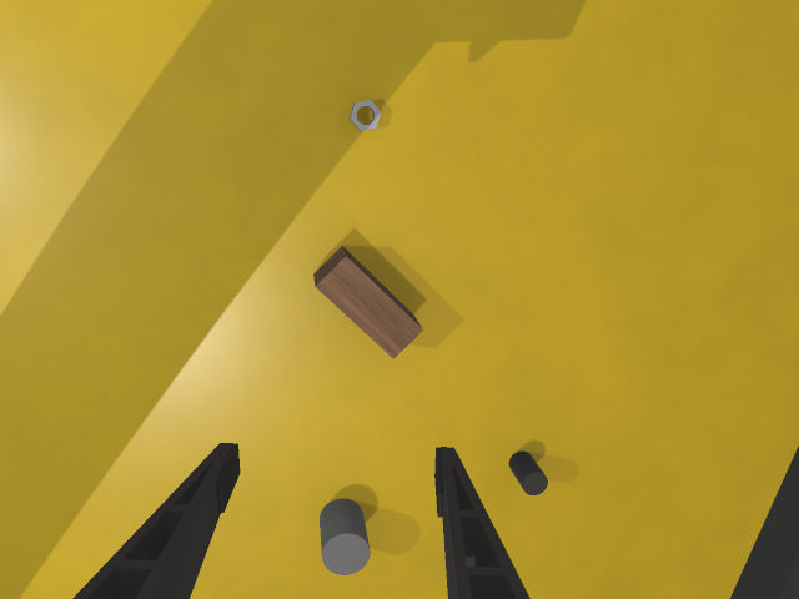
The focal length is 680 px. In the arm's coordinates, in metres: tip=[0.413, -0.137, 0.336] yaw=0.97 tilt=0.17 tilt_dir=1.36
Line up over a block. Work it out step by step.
Block: at (367, 302)
Going straight down, the gripper lands at: (306, 238)
Error right in the image ≈ 0.033 m
Error up in the image ≈ -0.033 m
Image right, in the arm's axes = (cos(yaw), sin(yaw)) = (cos(0.97), sin(0.97)) = (0.565, 0.825)
Image up, in the arm's axes = (-sin(yaw), cos(yaw)) = (-0.825, 0.565)
Move = error right · image right + error up · image up = 0.033 · (0.565, 0.825) + (-0.033) · (-0.825, 0.565) = (0.046, 0.009) m
Target = tip + move = (0.413, -0.137) + (0.046, 0.009) = (0.459, -0.128) m
Distance to move = √(0.046² + 0.009²) = 0.047 m
Lined up to begin with (within 0.02 m)? 0.047 ≥ 0.02, so no
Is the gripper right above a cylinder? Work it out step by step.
Cylinder: at (343, 537)
Going straight down, the gripper lands at: (306, 238)
Error right in the image ≈ 0.018 m
Error up in the image ≈ -0.183 m
Image right, in the arm's axes = (cos(yaw), sin(yaw)) = (cos(0.97), sin(0.97)) = (0.565, 0.825)
Image up, in the arm's axes = (-sin(yaw), cos(yaw)) = (-0.825, 0.565)
Move = error right · image right + error up · image up = 0.018 · (0.565, 0.825) + (-0.183) · (-0.825, 0.565) = (0.161, -0.089) m
Target = tip + move = (0.413, -0.137) + (0.161, -0.089) = (0.574, -0.226) m
Distance to move = √(0.161² + (-0.089)²) = 0.184 m
Lined up (within 0.02 m)? 0.184 ≥ 0.02, so no
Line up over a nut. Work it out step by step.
Nut: at (375, 112)
Going straight down, the gripper lands at: (306, 238)
Error right in the image ≈ 0.040 m
Error up in the image ≈ 0.075 m
Image right, in the arm's axes = (cos(yaw), sin(yaw)) = (cos(0.97), sin(0.97)) = (0.565, 0.825)
Image up, in the arm's axes = (-sin(yaw), cos(yaw)) = (-0.825, 0.565)
Move = error right · image right + error up · image up = 0.040 · (0.565, 0.825) + 0.075 · (-0.825, 0.565) = (-0.039, 0.075) m
Target = tip + move = (0.413, -0.137) + (-0.039, 0.075) = (0.374, -0.062) m
Distance to move = √((-0.039)² + 0.075²) = 0.085 m
Lined up to begin with (within 0.02 m)? 0.085 ≥ 0.02, so no
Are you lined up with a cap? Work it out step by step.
Cap: at (528, 473)
Going straight down, the gripper lands at: (306, 238)
Error right in the image ≈ 0.142 m
Error up in the image ≈ -0.154 m
Image right, in the arm's axes = (cos(yaw), sin(yaw)) = (cos(0.97), sin(0.97)) = (0.565, 0.825)
Image up, in the arm's axes = (-sin(yaw), cos(yaw)) = (-0.825, 0.565)
Move = error right · image right + error up · image up = 0.142 · (0.565, 0.825) + (-0.154) · (-0.825, 0.565) = (0.207, 0.030) m
Target = tip + move = (0.413, -0.137) + (0.207, 0.030) = (0.620, -0.107) m
Distance to move = √(0.207² + 0.030²) = 0.209 m
Lined up (within 0.02 m)? 0.209 ≥ 0.02, so no
